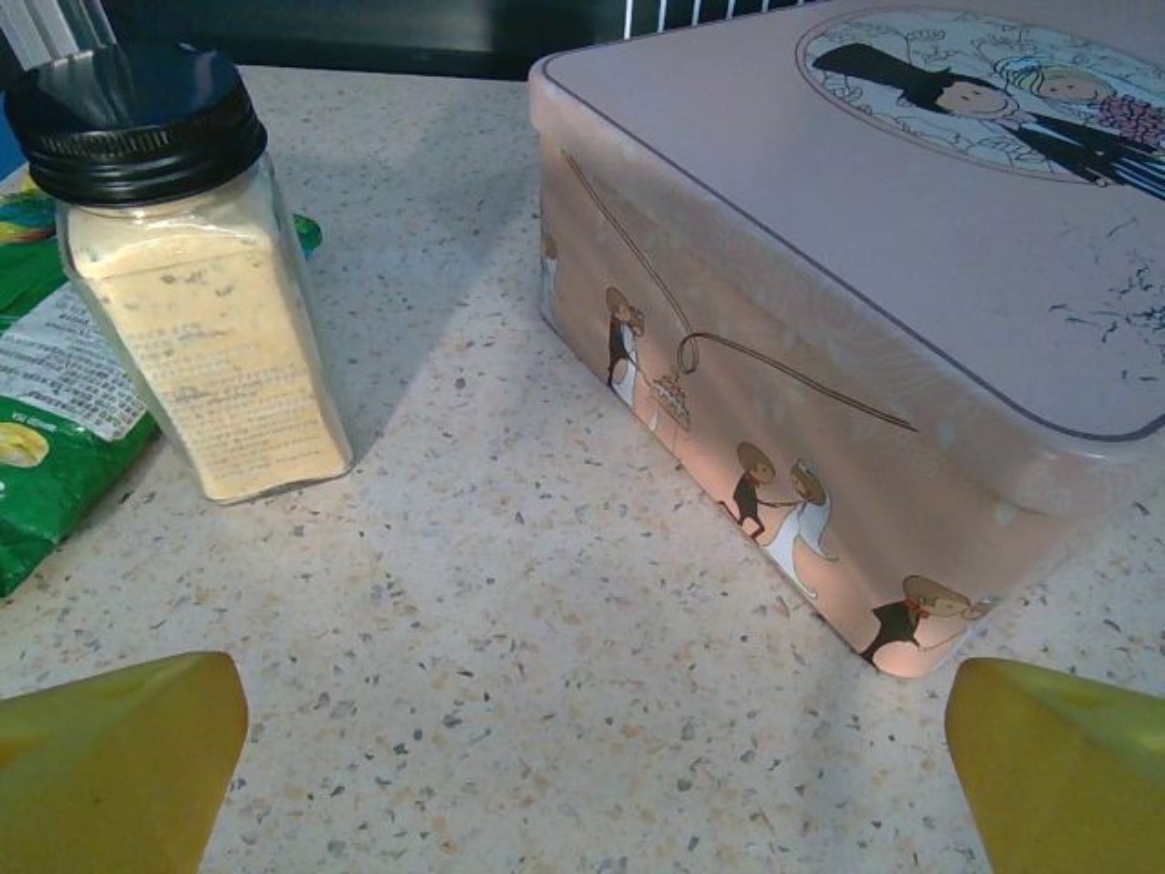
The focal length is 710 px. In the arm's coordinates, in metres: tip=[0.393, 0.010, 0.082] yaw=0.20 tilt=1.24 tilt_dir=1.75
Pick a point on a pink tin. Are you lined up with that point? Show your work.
Pink tin: pixel (856, 274)
Spot straight below the gripper: (571, 844)
Offset right in the image ≈ 0.049 m
Offset up in the image ≈ 0.078 m
Image right, in the arm's axes = (cos(yaw), sin(yaw)) = (cos(0.20), sin(0.20)) = (0.980, 0.199)
Image up, in the arm's axes = (-sin(yaw), cos(yaw)) = (-0.199, 0.980)
Move = offset right × image right + offset up × image up = 0.049 × (0.980, 0.199) + 0.078 × (-0.199, 0.980) = (0.032, 0.086) m
New position = tip + move = (0.393, 0.010) + (0.032, 0.086) = (0.425, 0.096) m
Length of the move = √(0.032² + 0.086²) = 0.092 m
Lined up (within 0.02 m)? 0.092 ≥ 0.02, so no
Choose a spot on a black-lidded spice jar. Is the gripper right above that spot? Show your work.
Black-lidded spice jar: pixel (192, 310)
Spot straight below the gripper: (571, 844)
Offset right in the image ≈ -0.086 m
Offset up in the image ≈ 0.083 m
Image right, in the arm's axes = (cos(yaw), sin(yaw)) = (cos(0.20), sin(0.20)) = (0.980, 0.199)
Image up, in the arm's axes = (-sin(yaw), cos(yaw)) = (-0.199, 0.980)
Move = offset right × image right + offset up × image up = -0.086 × (0.980, 0.199) + 0.083 × (-0.199, 0.980) = (-0.101, 0.064) m
New position = tip + move = (0.393, 0.010) + (-0.101, 0.064) = (0.292, 0.074) m
Length of the move = √((-0.101)² + 0.064²) = 0.120 m
Lined up (within 0.02 m)? 0.120 ≥ 0.02, so no
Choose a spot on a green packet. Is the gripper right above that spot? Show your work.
Green packet: pixel (46, 428)
Spot straight below the gripper: (571, 844)
Offset right in the image ≈ -0.144 m
Offset up in the image ≈ 0.089 m
Image right, in the arm's axes = (cos(yaw), sin(yaw)) = (cos(0.20), sin(0.20)) = (0.980, 0.199)
Image up, in the arm's axes = (-sin(yaw), cos(yaw)) = (-0.199, 0.980)
Move = offset right × image right + offset up × image up = -0.144 × (0.980, 0.199) + 0.089 × (-0.199, 0.980) = (-0.159, 0.059) m
New position = tip + move = (0.393, 0.010) + (-0.159, 0.059) = (0.234, 0.069) m
Length of the move = √((-0.159)² + 0.059²) = 0.170 m
Lined up (within 0.02 m)? 0.170 ≥ 0.02, so no
